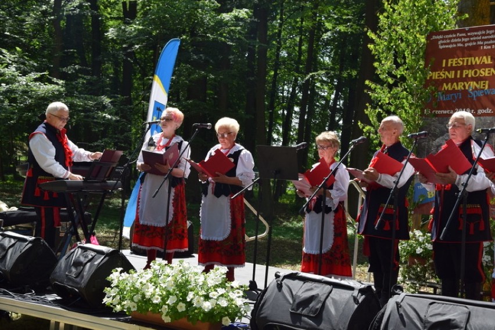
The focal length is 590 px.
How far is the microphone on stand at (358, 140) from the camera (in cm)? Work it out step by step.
Edge pixels: (350, 144), (366, 137)
Physical span ≈ 12.7 cm
Span in the image = √((366 - 350)² + (144 - 137)²) = 17 px
Distance = focal length · physical span / span in the image = 590 · 12.7 / 17 = 440.8 cm
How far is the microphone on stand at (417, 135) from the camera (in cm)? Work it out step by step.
Edge pixels: (407, 137), (428, 133)
Physical span ≈ 14.4 cm
Span in the image = √((428 - 407)² + (137 - 133)²) = 21 px
Distance = focal length · physical span / span in the image = 590 · 14.4 / 21 = 404.6 cm
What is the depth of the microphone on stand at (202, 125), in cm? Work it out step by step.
Edge pixels: (192, 126), (212, 126)
Physical span ≈ 16.7 cm
Span in the image = 212 - 192 = 20 px
Distance = focal length · physical span / span in the image = 590 · 16.7 / 20 = 492.6 cm
